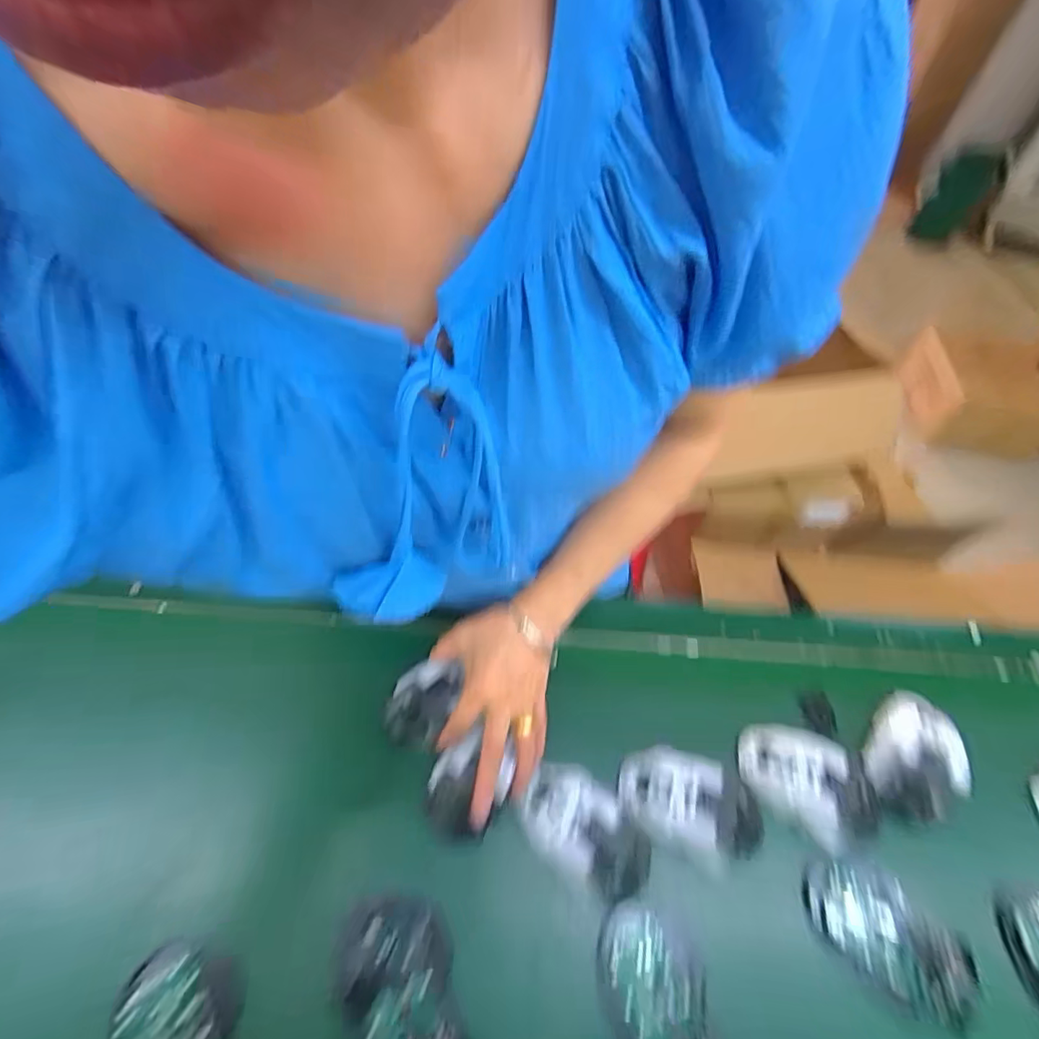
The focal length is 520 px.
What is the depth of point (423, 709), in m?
0.452
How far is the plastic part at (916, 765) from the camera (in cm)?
47.2
